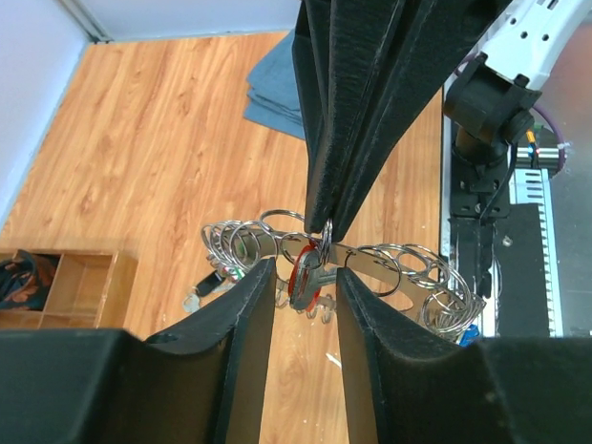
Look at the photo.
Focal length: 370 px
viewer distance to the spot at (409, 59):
95 mm
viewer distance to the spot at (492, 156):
456 mm
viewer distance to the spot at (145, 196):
598 mm
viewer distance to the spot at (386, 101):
102 mm
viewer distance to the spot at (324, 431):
414 mm
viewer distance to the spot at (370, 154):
111 mm
